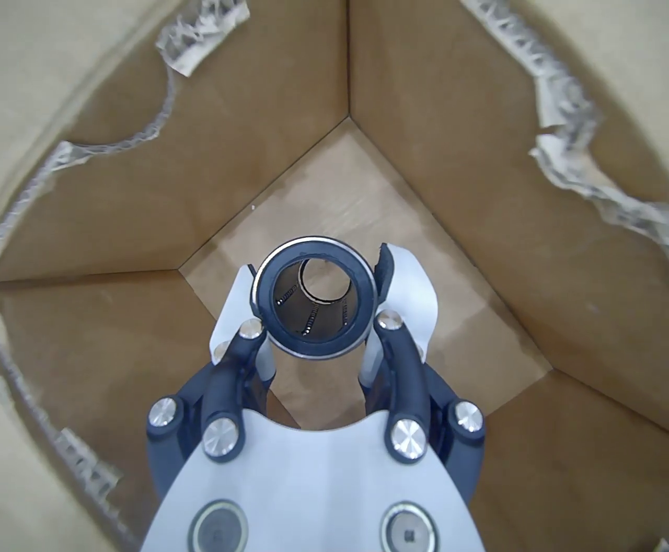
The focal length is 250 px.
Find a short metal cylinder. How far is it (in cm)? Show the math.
Location: (307, 332)
Opposite edges: (283, 245), (350, 349)
Apparent size = √((350 − 283)² + (349 − 245)²) = 124 px
Actual size ≈ 5.0 cm
Depth = focal length × actual size / apparent size = 250 × 5.0 / 124 = 10.1 cm
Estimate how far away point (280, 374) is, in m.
0.235
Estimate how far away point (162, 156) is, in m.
0.122
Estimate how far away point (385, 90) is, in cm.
14.4
